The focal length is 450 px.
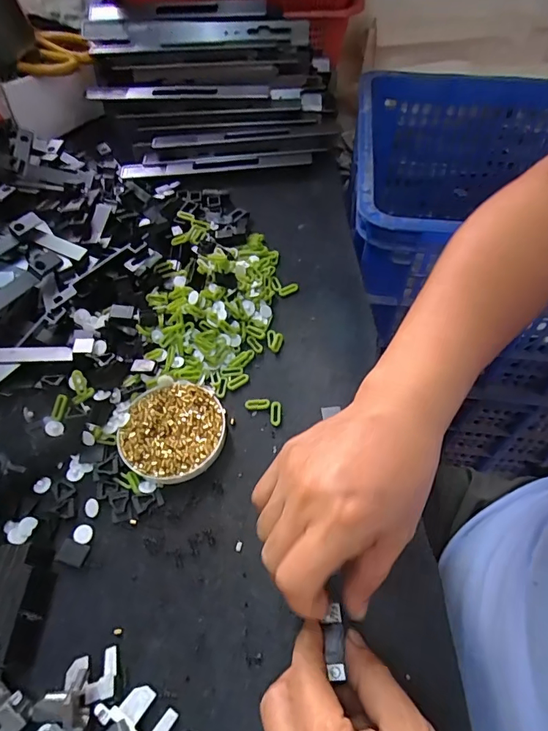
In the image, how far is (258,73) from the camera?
535 millimetres

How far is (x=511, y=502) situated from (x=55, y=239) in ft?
1.475

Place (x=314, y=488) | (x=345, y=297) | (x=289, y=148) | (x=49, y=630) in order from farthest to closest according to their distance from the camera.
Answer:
(x=289, y=148), (x=345, y=297), (x=49, y=630), (x=314, y=488)

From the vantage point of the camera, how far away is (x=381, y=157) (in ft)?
2.340

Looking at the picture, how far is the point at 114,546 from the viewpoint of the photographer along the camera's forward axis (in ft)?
0.948

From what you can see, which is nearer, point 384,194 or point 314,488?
point 314,488

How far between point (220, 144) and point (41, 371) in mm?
342

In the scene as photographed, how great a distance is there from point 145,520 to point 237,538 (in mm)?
63

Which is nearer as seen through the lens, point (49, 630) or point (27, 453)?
point (49, 630)

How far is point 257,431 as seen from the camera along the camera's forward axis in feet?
1.100

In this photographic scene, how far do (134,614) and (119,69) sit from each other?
1.900 ft

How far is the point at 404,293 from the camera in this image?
0.498 m

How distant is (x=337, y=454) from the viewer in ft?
0.738

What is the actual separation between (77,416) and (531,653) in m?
0.317

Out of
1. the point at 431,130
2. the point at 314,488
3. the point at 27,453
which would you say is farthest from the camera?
the point at 431,130

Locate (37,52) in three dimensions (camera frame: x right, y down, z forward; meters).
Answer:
(-0.275, -0.363, 0.527)

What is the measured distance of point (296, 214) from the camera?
0.492m

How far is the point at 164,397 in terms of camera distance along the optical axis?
340mm

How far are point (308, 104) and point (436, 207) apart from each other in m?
0.324

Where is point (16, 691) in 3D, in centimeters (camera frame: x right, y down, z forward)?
(-13.7, 17.4, 24.2)

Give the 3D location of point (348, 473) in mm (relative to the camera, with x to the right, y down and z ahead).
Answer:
(35, 51, 215)

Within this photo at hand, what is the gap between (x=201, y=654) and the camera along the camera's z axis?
0.832 ft
